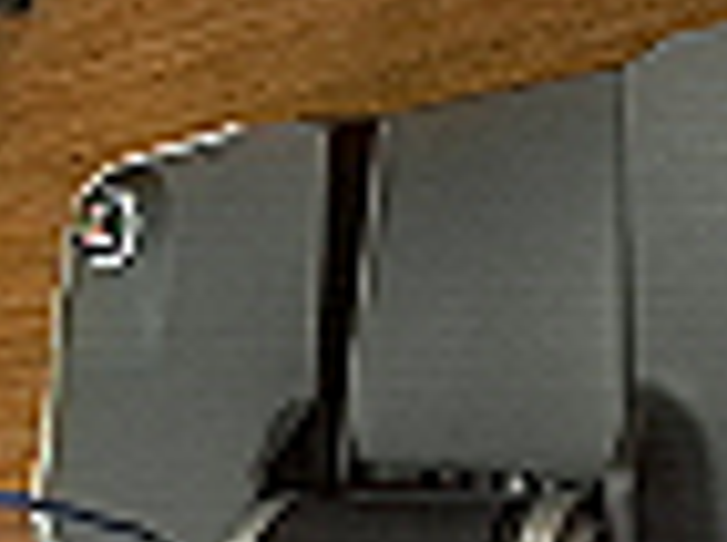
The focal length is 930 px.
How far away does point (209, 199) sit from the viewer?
632 millimetres

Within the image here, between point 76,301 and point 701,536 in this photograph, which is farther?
point 76,301

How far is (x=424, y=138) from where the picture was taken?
604 mm

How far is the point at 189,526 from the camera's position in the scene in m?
0.576

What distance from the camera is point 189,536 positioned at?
1.885 ft

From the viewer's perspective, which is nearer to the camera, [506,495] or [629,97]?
[506,495]

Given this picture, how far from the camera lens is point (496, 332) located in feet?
1.726

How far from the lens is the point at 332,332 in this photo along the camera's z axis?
1.848 ft

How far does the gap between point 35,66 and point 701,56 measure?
0.760 metres

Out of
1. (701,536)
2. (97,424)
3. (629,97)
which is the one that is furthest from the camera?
(97,424)

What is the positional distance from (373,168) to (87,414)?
258 mm

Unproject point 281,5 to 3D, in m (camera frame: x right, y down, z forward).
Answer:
(-0.067, -0.228, 0.814)

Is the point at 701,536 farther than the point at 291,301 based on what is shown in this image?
No

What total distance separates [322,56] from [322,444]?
0.333 meters

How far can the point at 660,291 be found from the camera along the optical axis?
43.9 cm

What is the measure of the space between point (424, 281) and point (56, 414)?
0.286m

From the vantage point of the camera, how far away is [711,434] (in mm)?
408

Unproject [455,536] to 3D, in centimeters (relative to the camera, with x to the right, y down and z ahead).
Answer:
(3.9, 11.2, 38.0)

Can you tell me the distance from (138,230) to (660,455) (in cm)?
39.0

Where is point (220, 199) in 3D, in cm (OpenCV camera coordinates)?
(-9.2, -4.7, 62.6)

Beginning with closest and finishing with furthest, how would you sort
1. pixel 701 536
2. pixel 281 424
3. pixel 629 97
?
1. pixel 701 536
2. pixel 629 97
3. pixel 281 424

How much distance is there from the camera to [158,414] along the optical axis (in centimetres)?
61.6

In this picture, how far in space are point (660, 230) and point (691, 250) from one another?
19mm
